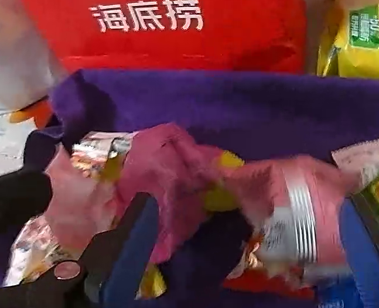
More than 0.1 m between the camera and the spot at pixel column 187, row 171?
yes
Would you say the spot at pixel column 210, row 178 or the spot at pixel column 37, row 21 is farther from the camera?
spot at pixel column 37, row 21
If I'm looking through this camera, how far away is the spot at pixel column 56, row 110 (m)? A rough figure will do.
0.30
